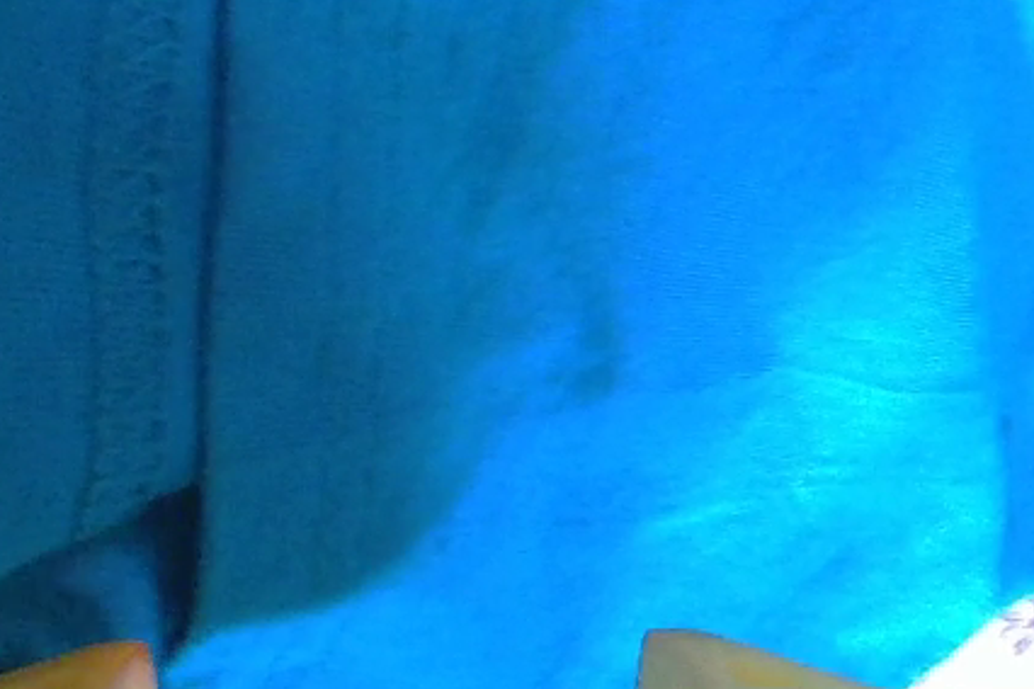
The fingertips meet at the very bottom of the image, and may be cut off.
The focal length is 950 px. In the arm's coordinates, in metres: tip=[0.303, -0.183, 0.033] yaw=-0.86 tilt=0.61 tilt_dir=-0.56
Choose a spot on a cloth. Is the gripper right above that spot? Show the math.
Cloth: pixel (552, 185)
Where the gripper would land: (327, 620)
Offset right in the image ≈ 0.028 m
Offset up in the image ≈ 0.046 m
Image right, in the arm's axes = (cos(yaw), sin(yaw)) = (cos(-0.86), sin(-0.86)) = (0.652, -0.758)
Image up, in the arm's axes = (-sin(yaw), cos(yaw)) = (0.758, 0.652)
Move = offset right · image right + offset up · image up = 0.028 · (0.652, -0.758) + 0.046 · (0.758, 0.652) = (0.053, 0.009) m
Goal = tip + move = (0.303, -0.183) + (0.053, 0.009) = (0.356, -0.174) m
Length of the move = √(0.053² + 0.009²) = 0.054 m
Lined up (within 0.02 m)? 0.054 ≥ 0.02, so no
